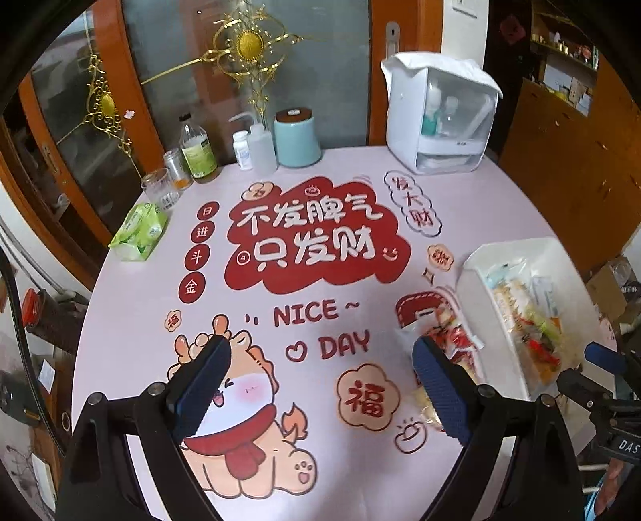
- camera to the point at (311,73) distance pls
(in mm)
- 476 millimeters
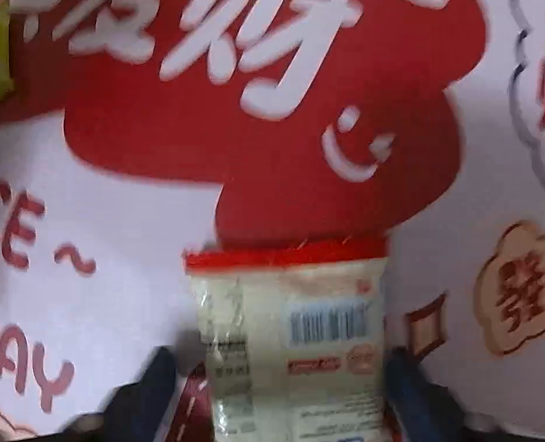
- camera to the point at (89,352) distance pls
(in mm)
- 121 millimeters
